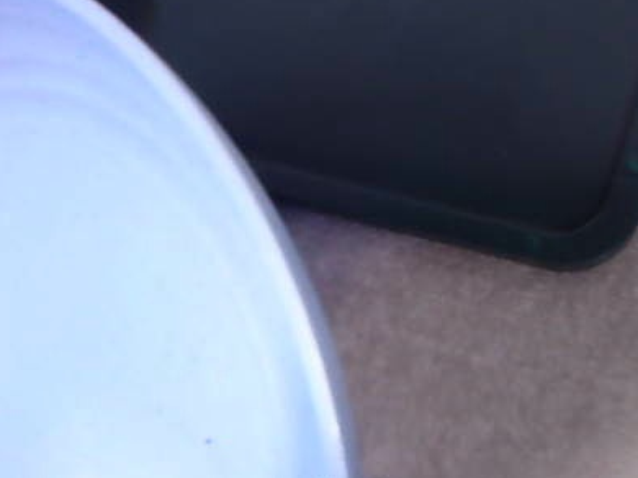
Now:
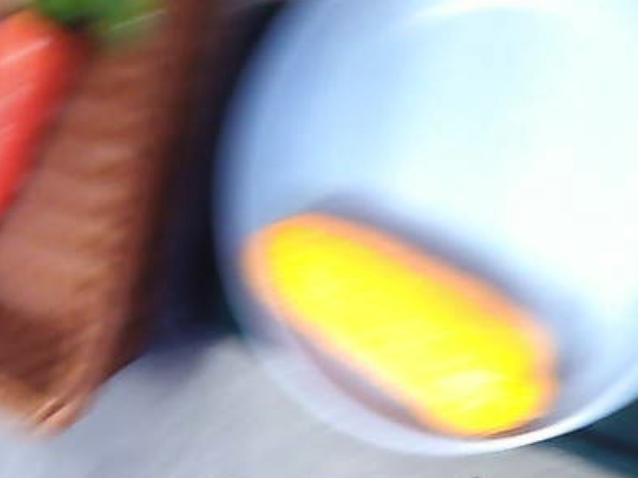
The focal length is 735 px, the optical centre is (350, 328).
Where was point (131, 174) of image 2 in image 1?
out of view
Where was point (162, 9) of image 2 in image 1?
out of view
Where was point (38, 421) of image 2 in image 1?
out of view
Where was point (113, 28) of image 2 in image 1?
out of view
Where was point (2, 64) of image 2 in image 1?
out of view
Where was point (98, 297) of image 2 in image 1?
out of view
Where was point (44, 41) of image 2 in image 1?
out of view
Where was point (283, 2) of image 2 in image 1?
out of view
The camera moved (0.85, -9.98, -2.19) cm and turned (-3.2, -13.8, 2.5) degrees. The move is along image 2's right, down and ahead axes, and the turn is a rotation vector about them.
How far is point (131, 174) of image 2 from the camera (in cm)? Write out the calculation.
In image 1: out of view, so can't triangulate
Depth by eye ≈ 31.7 cm
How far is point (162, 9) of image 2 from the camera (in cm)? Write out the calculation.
In image 1: out of view, so can't triangulate
Depth by eye ≈ 30.8 cm
